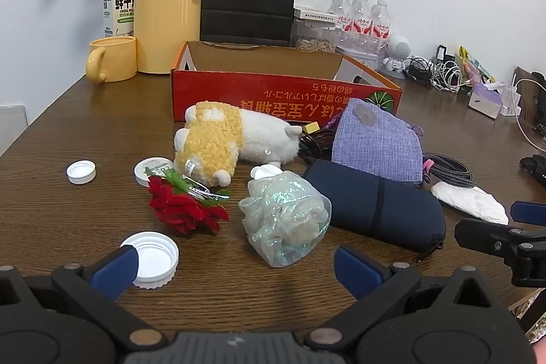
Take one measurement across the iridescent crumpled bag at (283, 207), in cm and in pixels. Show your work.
Actual size ≈ 5.9 cm
Edges: (251, 245), (307, 181)
Apparent size = sqrt((307 - 251)^2 + (245 - 181)^2) = 85 px
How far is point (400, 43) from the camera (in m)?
0.760
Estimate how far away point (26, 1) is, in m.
0.653
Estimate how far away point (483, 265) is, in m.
0.212
